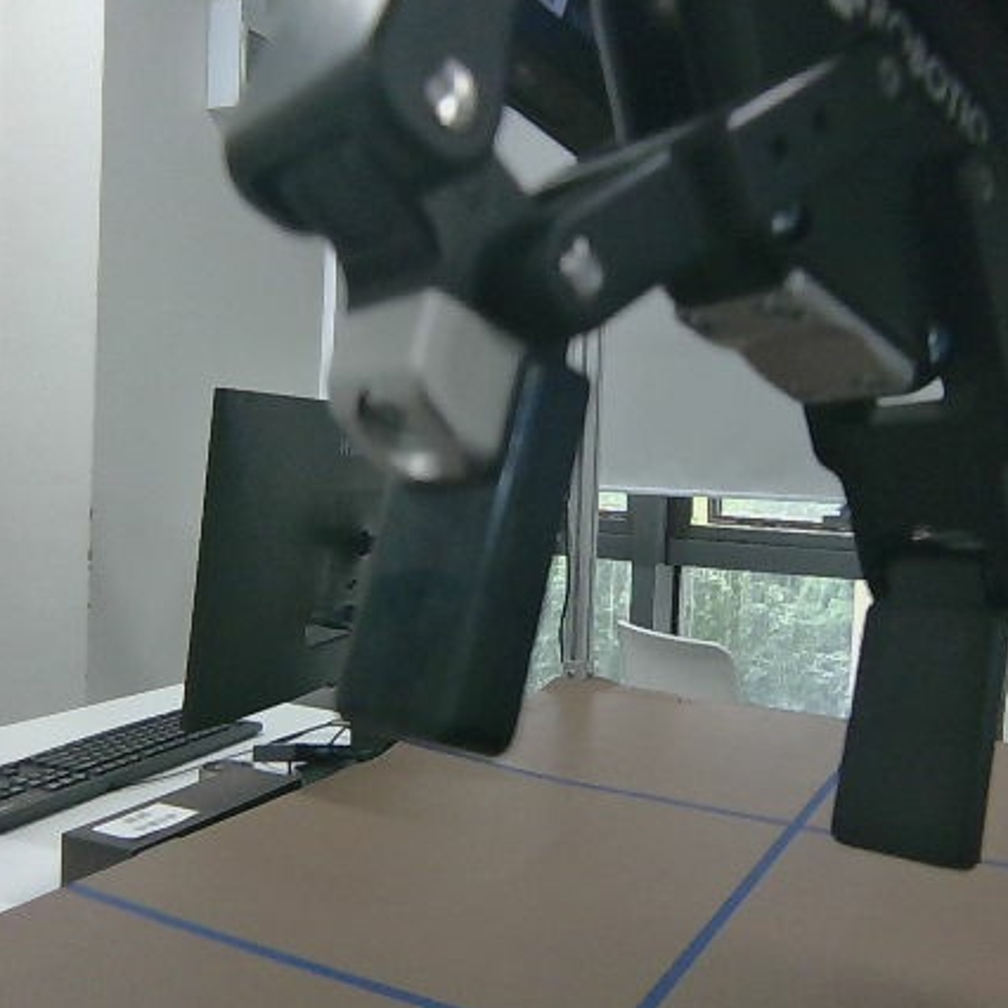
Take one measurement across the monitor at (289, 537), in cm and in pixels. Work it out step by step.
Physical span ≈ 30.7 cm
Edges: (273, 702), (303, 399)
Apparent span = √((303 - 273)² + (702 - 399)²) = 304 px
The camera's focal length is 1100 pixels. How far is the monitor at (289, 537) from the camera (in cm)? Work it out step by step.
Distance = focal length × physical span / apparent span = 1100 × 30.7 / 304 = 111.1 cm
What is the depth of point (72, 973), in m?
0.614
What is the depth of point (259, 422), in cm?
103.0
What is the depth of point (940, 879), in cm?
81.1
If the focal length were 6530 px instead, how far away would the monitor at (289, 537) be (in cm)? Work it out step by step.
Distance = focal length × physical span / apparent span = 6530 × 30.7 / 304 = 659.4 cm
